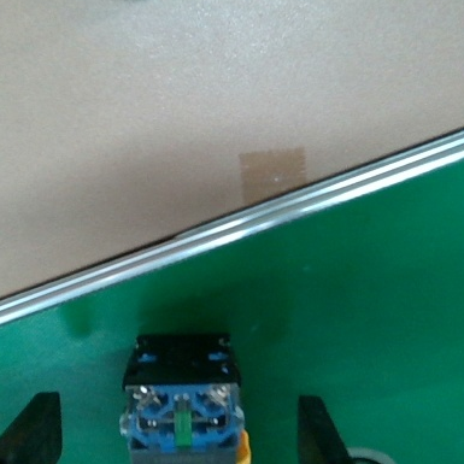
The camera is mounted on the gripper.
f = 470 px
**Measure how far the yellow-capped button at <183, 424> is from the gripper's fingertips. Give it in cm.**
The gap is 3.2 cm.

